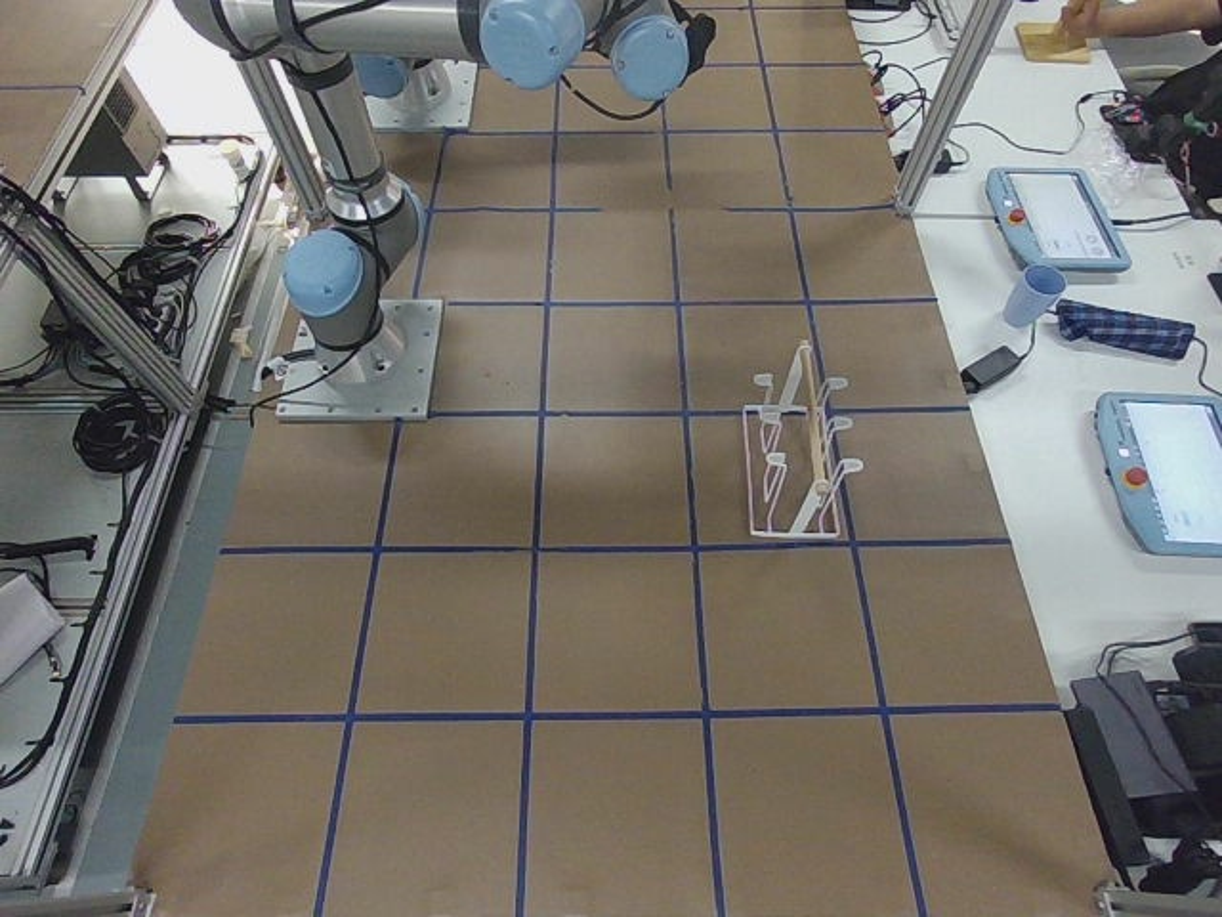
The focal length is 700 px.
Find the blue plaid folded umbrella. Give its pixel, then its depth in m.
(1171, 339), 1.304 m
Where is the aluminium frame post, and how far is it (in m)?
(944, 117), 1.218 m
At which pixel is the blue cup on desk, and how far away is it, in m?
(1039, 285), 1.308 m
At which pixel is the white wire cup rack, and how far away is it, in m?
(795, 472), 1.118 m
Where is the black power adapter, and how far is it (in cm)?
(999, 362), 129.9 cm
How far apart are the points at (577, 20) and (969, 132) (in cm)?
143.5
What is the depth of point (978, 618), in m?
1.003
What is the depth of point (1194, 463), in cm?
118.3
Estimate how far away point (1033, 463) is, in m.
1.218
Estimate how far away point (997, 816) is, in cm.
88.2
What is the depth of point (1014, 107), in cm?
169.9
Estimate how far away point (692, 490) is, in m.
1.111
